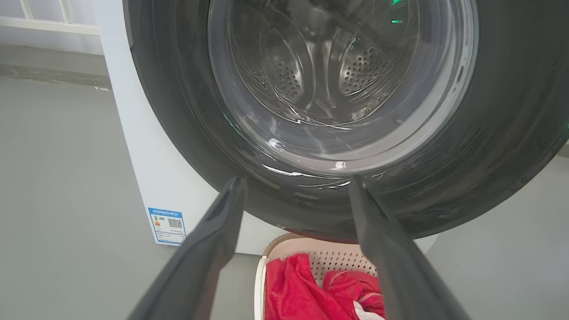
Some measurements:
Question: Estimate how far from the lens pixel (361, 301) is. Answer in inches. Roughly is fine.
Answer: 19 in

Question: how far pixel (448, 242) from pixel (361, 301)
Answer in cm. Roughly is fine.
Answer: 38 cm

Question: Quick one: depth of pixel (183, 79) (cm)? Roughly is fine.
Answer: 35 cm

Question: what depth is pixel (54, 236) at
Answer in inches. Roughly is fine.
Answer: 24 in

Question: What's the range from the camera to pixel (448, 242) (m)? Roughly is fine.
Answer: 0.71 m

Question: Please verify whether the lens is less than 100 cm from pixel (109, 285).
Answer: yes

